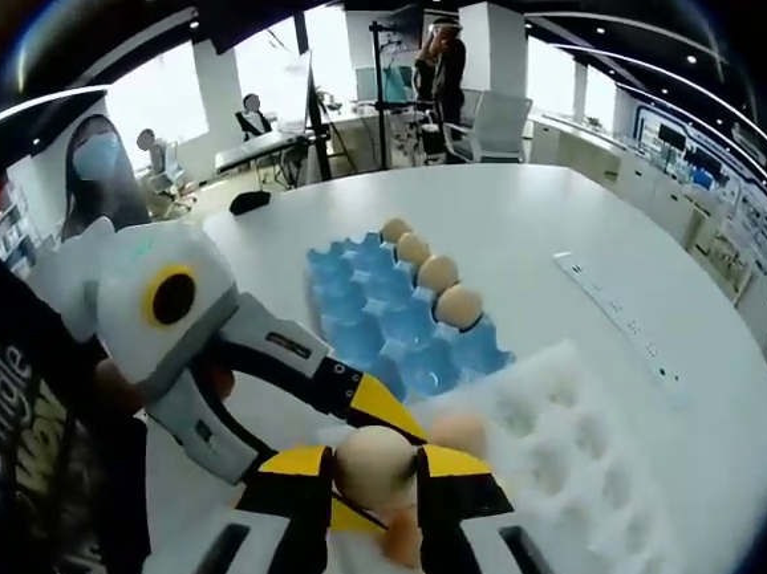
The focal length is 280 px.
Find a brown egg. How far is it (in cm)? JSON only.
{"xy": [438, 275], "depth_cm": 26.9}
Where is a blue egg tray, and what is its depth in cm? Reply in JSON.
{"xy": [376, 320], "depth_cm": 24.6}
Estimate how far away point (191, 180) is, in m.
3.45
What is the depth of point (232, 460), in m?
0.10
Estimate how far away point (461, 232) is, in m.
0.41
